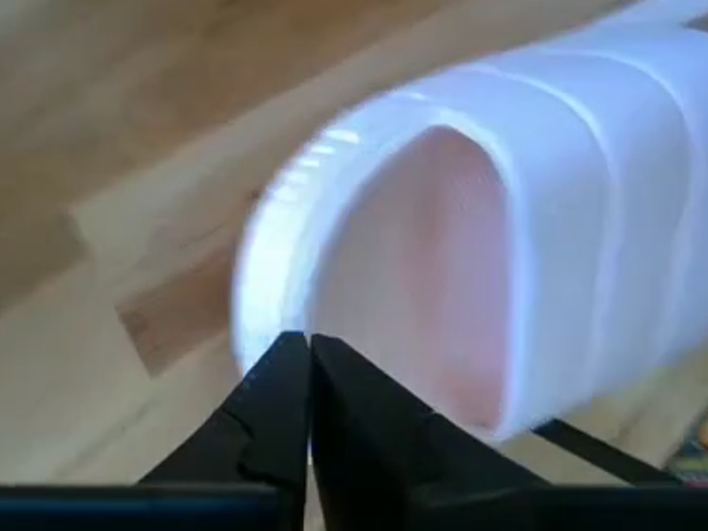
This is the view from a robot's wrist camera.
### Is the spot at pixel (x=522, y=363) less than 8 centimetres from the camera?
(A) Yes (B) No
B

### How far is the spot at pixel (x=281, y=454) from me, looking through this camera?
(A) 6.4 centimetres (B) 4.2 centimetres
A

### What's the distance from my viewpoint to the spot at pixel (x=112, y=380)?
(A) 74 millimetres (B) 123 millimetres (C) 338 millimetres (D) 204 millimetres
B

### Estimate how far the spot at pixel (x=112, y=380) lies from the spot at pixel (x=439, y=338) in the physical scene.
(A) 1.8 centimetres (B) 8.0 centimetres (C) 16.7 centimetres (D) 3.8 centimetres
B

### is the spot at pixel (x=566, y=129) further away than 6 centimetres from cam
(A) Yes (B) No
A

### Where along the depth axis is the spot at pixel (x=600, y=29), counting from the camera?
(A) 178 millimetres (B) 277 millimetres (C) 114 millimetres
A

